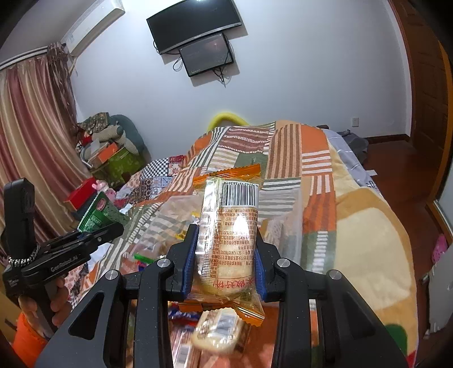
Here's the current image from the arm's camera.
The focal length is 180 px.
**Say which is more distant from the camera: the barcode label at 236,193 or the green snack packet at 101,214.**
The green snack packet

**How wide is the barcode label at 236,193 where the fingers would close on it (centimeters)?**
About 1.6 cm

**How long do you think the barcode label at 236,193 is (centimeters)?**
About 2.3 cm

